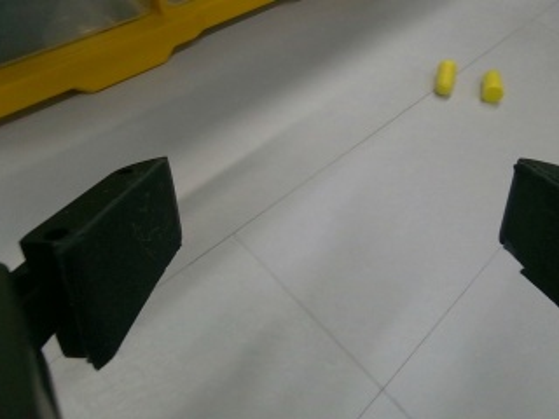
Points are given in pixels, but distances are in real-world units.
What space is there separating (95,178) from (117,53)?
0.08m

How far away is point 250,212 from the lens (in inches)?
7.33

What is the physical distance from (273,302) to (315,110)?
0.399ft

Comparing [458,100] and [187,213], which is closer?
[187,213]

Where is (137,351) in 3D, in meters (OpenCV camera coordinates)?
(-0.054, 0.054, 0.149)

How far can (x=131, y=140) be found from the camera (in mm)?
212

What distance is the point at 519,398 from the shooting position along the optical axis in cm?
13.8

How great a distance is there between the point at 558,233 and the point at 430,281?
9.8 centimetres

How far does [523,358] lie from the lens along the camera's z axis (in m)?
0.15

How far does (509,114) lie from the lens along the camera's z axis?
22.9 cm

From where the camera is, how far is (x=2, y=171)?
20.0 cm

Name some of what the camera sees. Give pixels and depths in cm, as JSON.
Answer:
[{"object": "plugs", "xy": [446, 79], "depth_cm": 23.3}]

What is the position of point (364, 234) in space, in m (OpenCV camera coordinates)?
(0.041, 0.012, 0.179)

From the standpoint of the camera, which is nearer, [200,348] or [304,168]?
[200,348]

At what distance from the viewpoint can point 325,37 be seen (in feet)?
0.89

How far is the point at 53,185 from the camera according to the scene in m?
0.20

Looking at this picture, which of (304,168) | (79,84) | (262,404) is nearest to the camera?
(262,404)
